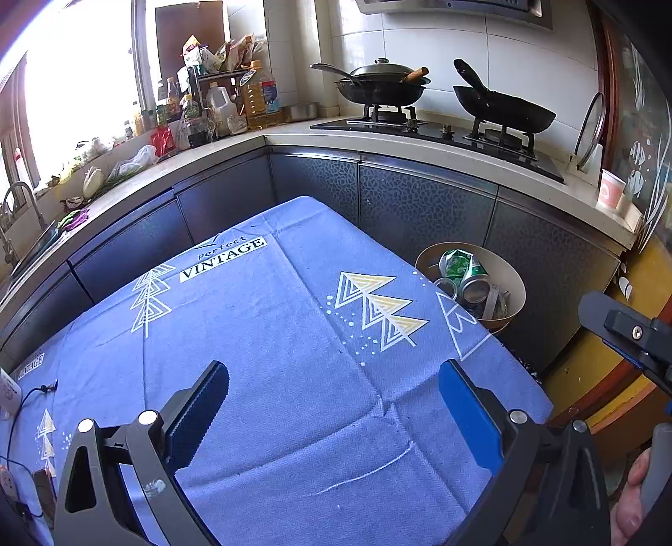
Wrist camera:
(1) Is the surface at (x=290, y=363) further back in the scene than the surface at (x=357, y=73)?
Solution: No.
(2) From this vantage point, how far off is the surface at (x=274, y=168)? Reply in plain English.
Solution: About 34.2 in from the camera.
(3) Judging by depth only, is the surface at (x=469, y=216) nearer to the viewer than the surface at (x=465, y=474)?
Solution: No.
